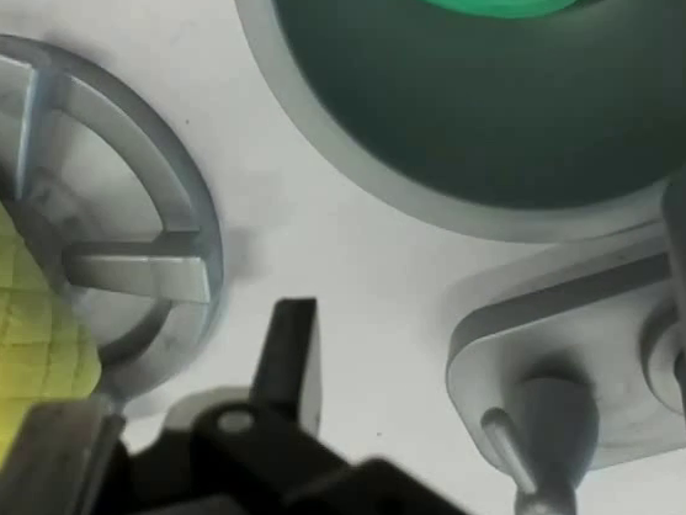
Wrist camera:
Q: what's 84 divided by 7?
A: it's 12
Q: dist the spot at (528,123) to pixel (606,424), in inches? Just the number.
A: 4
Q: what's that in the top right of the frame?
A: a round grey bowl or pan
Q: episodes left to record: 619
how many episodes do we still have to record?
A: There are 619 episodes left to record.
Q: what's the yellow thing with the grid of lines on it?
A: It looks like a yellow toy corn cob, only partly in view.
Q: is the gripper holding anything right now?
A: No, it doesn't appear to be holding anything.
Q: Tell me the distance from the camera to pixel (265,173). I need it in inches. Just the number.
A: 11
